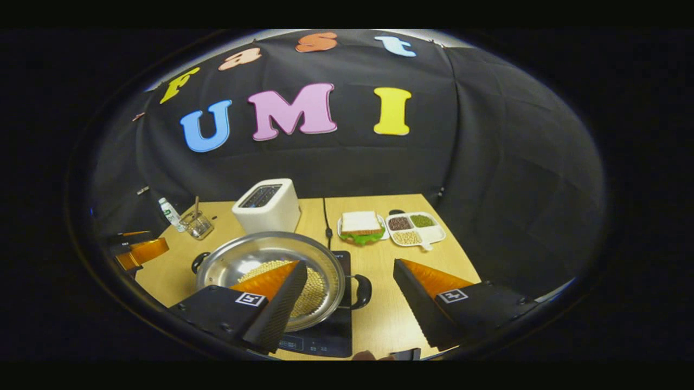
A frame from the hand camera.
The camera's distance to the point at column 415, row 266 comes out to 121mm.
The distance from the camera to the point at column 284, row 221 is 413mm.
Comparing the point at column 482, row 184 with the point at column 385, row 247, the nearer to the camera is the point at column 385, row 247.
Comparing how far the point at column 239, row 194 and the point at column 249, row 221 are from the camera, the nearer is the point at column 249, row 221.
The photo places the point at column 428, row 232 at a depth of 434mm.
Straight-line distance, the point at column 428, row 232 to the point at column 385, row 247: 146mm.
